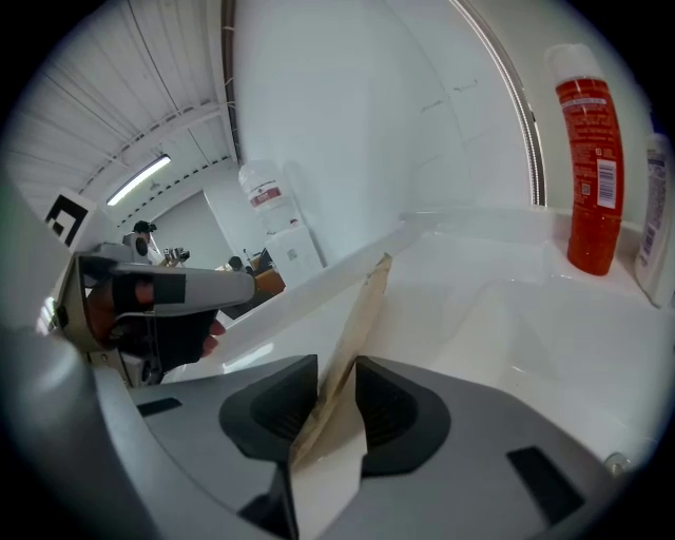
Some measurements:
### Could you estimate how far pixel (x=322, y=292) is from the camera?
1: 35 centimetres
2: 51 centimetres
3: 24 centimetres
3

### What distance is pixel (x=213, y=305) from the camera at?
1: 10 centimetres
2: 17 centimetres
1

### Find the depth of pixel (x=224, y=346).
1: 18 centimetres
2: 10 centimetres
1

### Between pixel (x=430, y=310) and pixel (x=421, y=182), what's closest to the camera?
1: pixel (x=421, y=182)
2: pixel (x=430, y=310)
2

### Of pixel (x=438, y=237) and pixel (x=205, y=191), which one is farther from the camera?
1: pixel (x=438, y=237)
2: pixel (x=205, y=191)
2

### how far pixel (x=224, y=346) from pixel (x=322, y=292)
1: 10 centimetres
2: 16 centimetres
2

